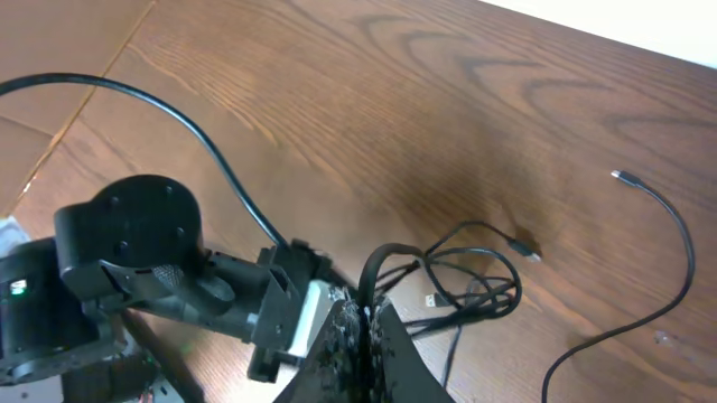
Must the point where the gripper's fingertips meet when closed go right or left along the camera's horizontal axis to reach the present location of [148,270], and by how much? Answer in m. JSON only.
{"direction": "left", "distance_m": 0.116}

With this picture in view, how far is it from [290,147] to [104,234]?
41.4cm

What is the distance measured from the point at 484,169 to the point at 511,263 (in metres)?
0.127

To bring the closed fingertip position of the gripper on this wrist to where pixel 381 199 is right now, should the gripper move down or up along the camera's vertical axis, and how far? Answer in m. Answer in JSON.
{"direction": "up", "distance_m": 0.035}

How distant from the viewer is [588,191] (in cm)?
43.8

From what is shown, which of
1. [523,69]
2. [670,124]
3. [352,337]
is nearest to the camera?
[352,337]

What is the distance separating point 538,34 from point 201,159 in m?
0.579

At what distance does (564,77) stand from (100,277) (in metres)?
0.544

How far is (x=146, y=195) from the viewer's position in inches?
8.43

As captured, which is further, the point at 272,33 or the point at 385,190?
the point at 272,33

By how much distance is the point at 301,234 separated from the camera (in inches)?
21.75

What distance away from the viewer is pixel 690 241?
392 millimetres

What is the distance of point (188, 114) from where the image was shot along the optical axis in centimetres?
69.5

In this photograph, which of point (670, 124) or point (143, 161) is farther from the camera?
point (143, 161)

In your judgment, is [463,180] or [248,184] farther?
[248,184]

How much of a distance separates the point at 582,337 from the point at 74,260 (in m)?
0.473

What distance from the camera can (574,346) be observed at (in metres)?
0.405

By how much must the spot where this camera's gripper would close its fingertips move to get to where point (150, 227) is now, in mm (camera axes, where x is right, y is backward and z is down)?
(-117, -112, -19)

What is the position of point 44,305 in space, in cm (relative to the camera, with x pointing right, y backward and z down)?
(-19.3, -22.4, 6.5)

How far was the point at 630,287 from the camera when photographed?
401mm

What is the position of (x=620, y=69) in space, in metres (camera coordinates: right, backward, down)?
(0.338, -0.458, -0.166)

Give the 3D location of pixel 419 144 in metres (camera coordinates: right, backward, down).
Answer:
(0.093, -0.524, -0.079)

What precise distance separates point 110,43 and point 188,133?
1.120 ft

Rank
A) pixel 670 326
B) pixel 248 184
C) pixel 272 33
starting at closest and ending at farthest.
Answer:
pixel 670 326 → pixel 248 184 → pixel 272 33

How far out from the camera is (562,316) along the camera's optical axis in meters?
0.416

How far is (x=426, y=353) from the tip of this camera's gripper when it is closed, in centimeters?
40.3

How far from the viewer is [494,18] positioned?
1.744 ft
